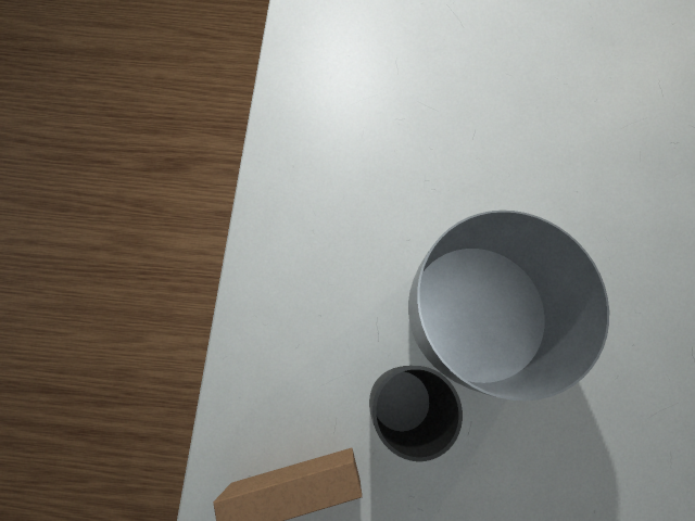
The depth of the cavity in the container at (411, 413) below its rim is 3 inches.
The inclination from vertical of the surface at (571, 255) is 1 deg.
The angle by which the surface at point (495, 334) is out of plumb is 90 deg.
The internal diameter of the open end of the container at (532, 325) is 5 inches.
